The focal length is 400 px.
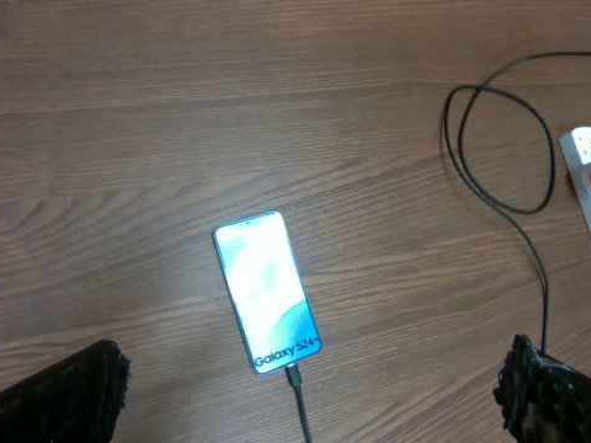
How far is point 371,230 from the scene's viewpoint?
477 millimetres

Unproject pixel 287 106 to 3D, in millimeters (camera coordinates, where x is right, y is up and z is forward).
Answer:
(-9, 138, 480)

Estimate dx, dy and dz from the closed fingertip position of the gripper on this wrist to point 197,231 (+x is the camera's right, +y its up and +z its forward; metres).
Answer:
(-0.106, 0.023, 0.329)

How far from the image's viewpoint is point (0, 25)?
41.4 cm

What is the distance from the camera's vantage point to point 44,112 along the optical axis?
408mm

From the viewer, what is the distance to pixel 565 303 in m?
0.54

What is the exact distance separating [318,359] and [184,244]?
0.615ft

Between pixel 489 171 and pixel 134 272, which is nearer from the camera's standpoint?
pixel 134 272

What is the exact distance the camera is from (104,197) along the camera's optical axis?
0.41 m

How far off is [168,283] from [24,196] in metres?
0.15

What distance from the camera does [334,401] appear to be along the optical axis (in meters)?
0.42

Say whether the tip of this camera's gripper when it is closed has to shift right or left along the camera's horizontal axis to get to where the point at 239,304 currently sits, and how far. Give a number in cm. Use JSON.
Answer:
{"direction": "left", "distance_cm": 6.2}

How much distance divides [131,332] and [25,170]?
18.4 centimetres

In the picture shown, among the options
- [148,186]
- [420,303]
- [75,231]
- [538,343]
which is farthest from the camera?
[538,343]

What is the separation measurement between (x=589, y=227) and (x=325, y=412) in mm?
480

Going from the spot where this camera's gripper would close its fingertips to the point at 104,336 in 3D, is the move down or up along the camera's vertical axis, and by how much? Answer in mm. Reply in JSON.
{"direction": "down", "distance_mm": 74}

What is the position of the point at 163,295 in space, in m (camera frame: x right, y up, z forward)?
(-0.130, -0.073, 0.403)

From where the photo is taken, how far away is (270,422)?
405 millimetres

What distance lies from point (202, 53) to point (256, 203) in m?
0.18

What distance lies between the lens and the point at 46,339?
37.1cm

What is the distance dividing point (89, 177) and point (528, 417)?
42.0 cm

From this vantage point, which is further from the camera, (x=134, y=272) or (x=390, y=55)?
(x=390, y=55)

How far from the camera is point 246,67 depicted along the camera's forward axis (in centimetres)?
47.6

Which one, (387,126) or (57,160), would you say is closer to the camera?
(57,160)

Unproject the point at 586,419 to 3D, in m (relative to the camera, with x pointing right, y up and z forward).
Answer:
(0.051, -0.035, 0.066)

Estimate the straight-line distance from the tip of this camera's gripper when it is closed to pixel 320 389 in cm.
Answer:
36.1

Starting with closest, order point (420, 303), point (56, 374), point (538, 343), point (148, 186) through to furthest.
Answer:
1. point (56, 374)
2. point (148, 186)
3. point (420, 303)
4. point (538, 343)
